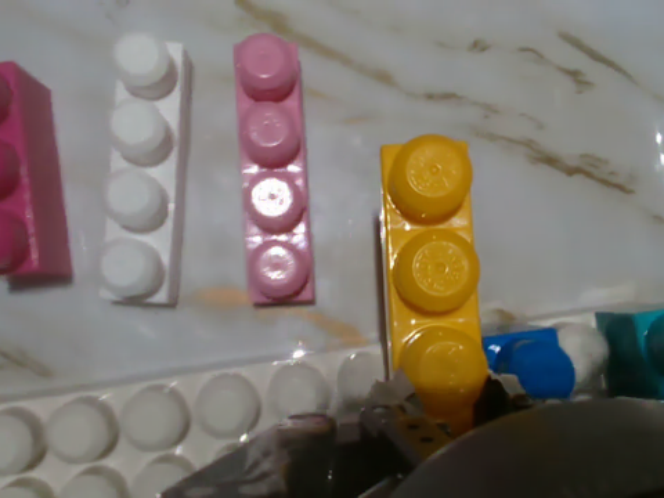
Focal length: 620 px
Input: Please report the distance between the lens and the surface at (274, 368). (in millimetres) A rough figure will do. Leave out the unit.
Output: 288
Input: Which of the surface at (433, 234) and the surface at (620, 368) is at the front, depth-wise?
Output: surface at (433, 234)
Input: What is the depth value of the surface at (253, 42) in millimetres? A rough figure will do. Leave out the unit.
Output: 286
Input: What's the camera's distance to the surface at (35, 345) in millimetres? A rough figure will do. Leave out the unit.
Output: 308
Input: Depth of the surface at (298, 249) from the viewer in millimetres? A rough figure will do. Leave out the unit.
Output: 285
